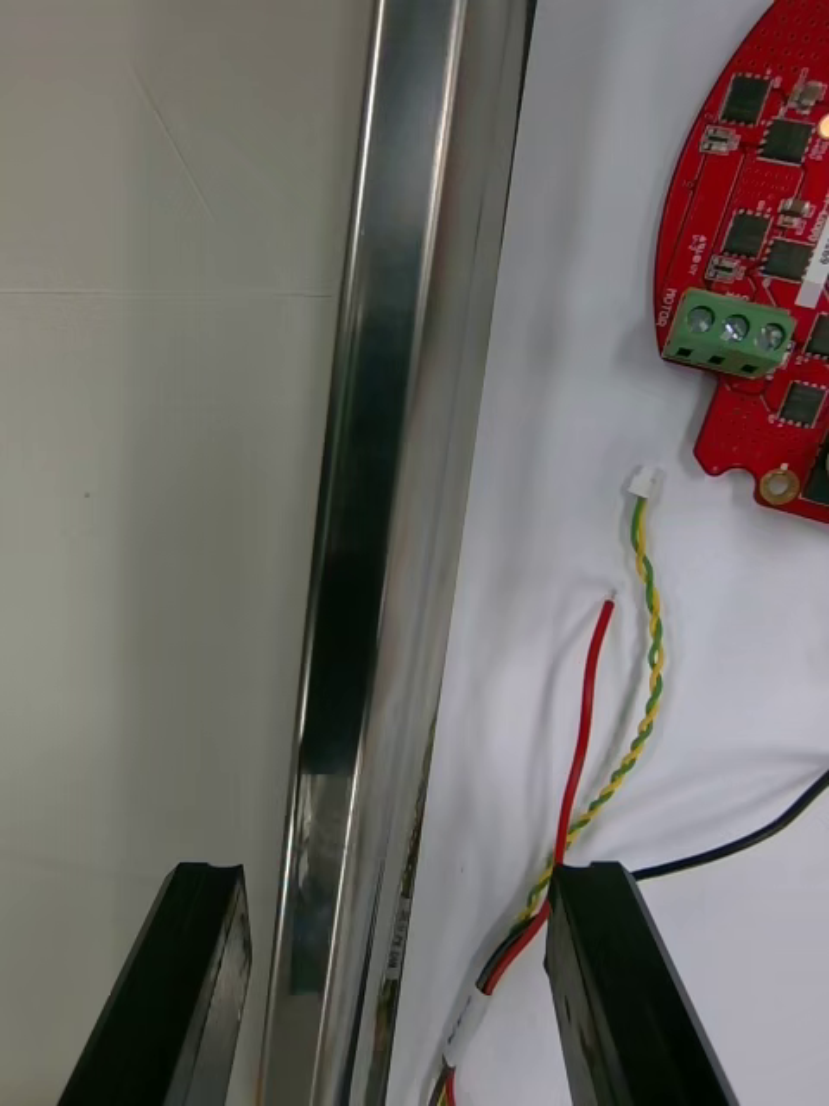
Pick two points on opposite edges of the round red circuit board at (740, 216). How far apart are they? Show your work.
True span ≈ 6.3 cm
Endpoints: (740, 44), (740, 470)
Span in the image = 470 - 44 = 426 px
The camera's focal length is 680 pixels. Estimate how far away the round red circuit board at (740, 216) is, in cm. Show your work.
Distance from the camera = focal length × true span / span in the image = 680 × 6.3 / 426 = 10.1 cm
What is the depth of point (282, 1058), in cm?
12.9
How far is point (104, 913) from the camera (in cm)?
16.7
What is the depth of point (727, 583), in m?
0.123
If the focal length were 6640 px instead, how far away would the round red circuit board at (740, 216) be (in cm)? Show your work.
Distance from the camera = focal length × true span / span in the image = 6640 × 6.3 / 426 = 98.2 cm
